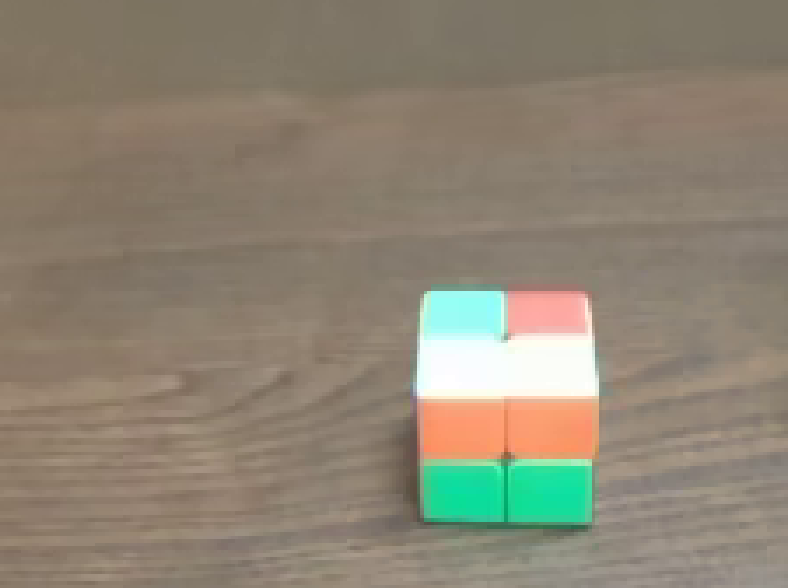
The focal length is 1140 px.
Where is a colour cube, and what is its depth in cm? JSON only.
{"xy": [506, 344], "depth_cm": 32.0}
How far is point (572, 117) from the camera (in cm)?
56.0
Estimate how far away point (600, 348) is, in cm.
40.0
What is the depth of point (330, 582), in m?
0.315
